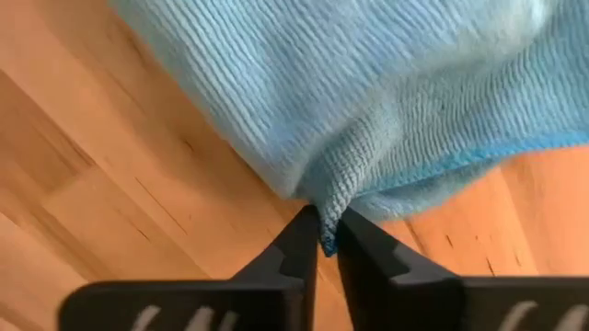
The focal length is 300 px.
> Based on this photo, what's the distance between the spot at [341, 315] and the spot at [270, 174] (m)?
About 0.090 meters, straight-line.
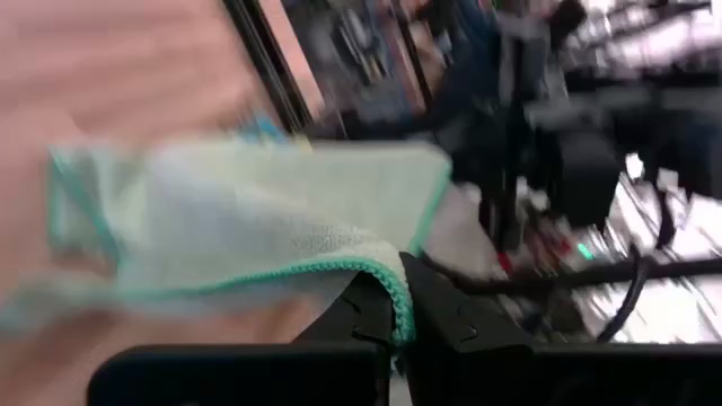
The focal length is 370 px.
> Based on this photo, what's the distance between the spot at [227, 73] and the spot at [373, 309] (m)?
About 0.584 meters, straight-line.
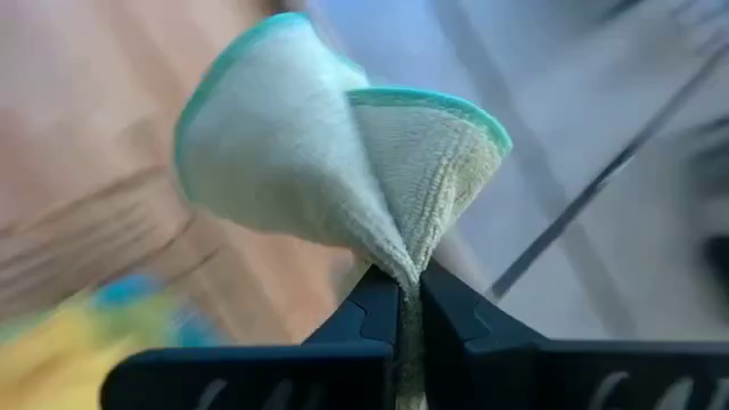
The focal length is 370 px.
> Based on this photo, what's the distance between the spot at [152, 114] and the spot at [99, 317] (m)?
About 0.172 meters, straight-line.
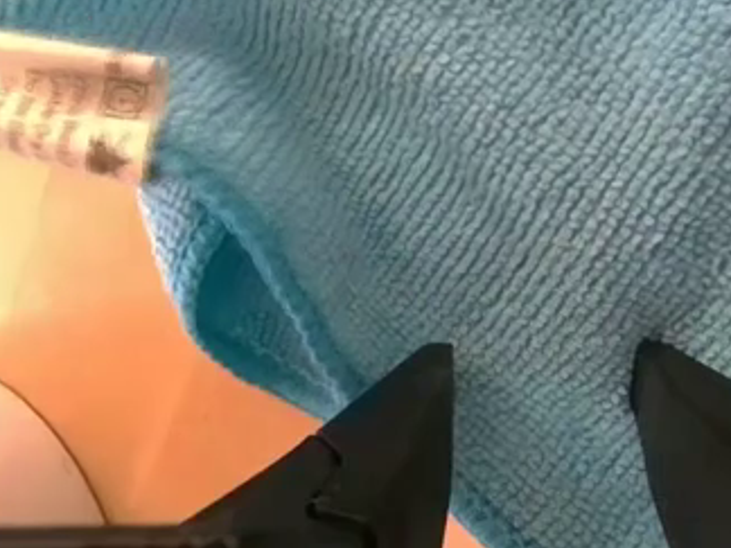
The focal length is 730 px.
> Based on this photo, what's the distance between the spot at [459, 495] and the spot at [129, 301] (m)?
About 0.073 meters, straight-line.
